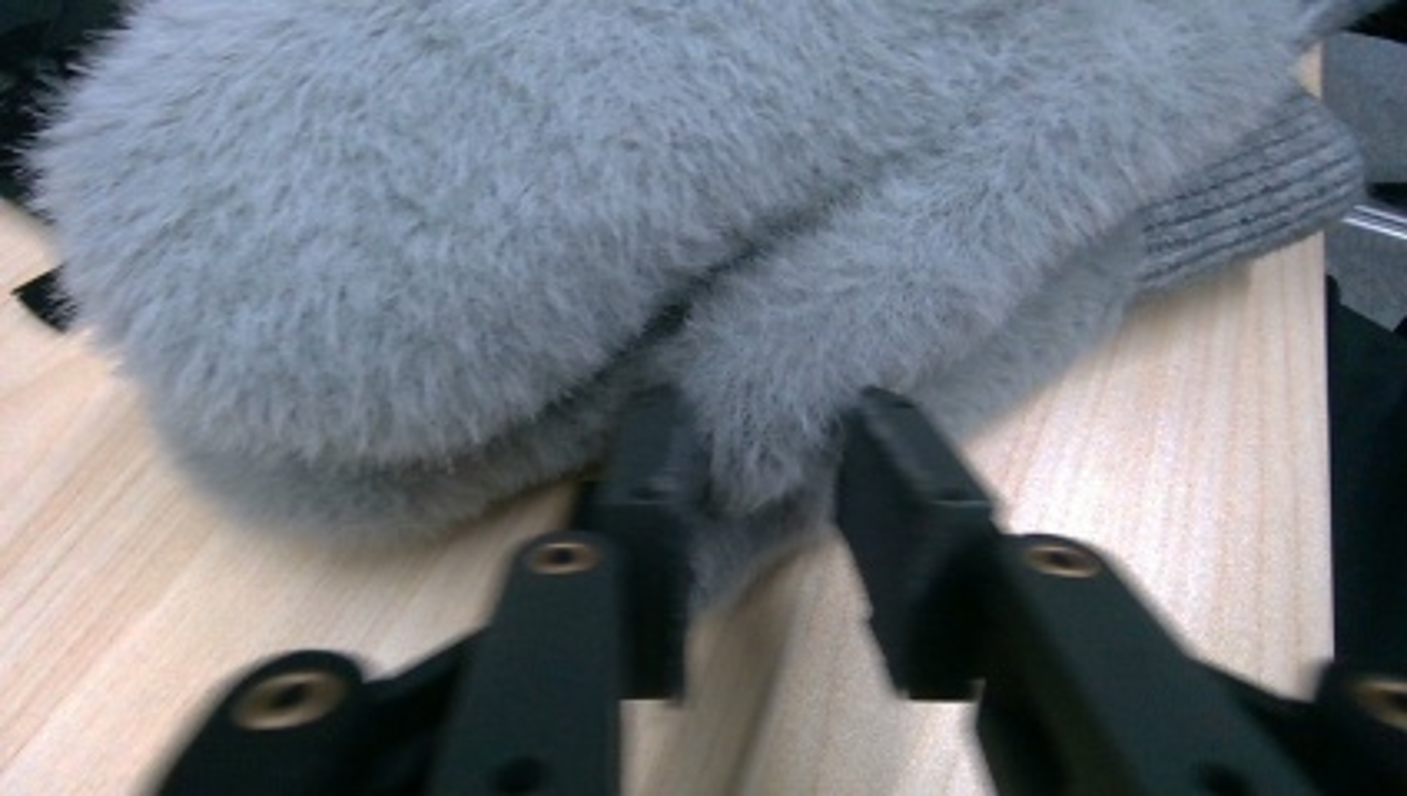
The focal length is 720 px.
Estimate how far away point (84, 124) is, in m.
0.085
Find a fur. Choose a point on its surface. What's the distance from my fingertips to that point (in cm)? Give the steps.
Where the fingertips would meet: at (765, 446), depth ≈ 11.4 cm
Fur: at (582, 213), depth ≈ 10.4 cm
Forward = object depth - fingertip depth = 10.4 - 11.4 = -1.0 cm
Right of the fingertips ≈ -2.7 cm
Down from the fingertips ≈ -3.4 cm
Total distance = √(forward² + right² + down²) = √((-1.0)² + (-2.7)² + (-3.4)²) = 4.5 cm
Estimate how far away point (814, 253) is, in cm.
10.2
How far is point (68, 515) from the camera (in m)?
0.130
